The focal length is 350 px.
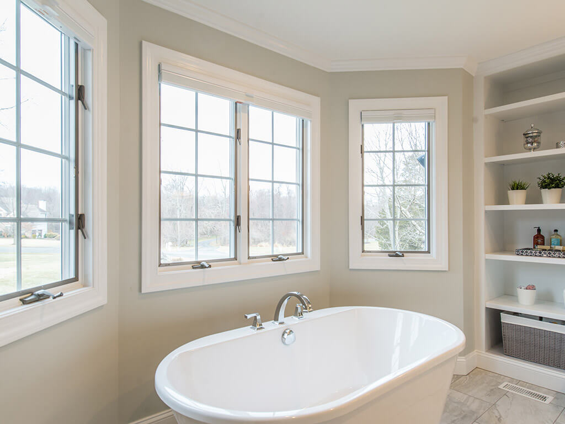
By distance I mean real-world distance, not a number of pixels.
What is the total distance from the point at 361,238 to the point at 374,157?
0.69 m

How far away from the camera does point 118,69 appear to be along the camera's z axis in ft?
6.01

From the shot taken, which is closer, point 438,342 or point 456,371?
point 438,342

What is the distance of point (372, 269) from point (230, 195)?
1338mm

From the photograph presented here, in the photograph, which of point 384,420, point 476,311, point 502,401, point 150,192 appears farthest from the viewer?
point 476,311

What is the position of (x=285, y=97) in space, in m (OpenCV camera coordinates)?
(0.02, -0.85, 2.58)

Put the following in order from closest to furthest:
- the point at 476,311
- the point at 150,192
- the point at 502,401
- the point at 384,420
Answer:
the point at 384,420 < the point at 150,192 < the point at 502,401 < the point at 476,311

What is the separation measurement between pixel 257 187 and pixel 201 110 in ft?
2.15

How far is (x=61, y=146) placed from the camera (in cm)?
152

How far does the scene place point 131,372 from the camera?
6.10 ft

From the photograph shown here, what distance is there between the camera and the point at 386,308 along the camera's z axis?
235 centimetres

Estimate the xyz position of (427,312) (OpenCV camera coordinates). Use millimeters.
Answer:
(1182, 818, 2807)

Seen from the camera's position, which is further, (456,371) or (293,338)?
(456,371)

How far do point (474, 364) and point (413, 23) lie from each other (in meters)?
2.69

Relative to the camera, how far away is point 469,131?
290 centimetres

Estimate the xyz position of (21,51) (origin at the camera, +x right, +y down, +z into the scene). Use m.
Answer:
(-0.96, -0.59, 1.26)

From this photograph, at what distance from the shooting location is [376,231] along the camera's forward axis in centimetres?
291

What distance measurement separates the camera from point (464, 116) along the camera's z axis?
9.30ft

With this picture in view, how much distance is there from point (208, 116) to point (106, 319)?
135 cm

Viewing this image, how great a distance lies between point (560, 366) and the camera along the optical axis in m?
2.54

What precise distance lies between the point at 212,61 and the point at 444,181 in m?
1.98

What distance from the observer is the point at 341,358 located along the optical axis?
2281 millimetres

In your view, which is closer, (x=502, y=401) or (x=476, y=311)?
(x=502, y=401)
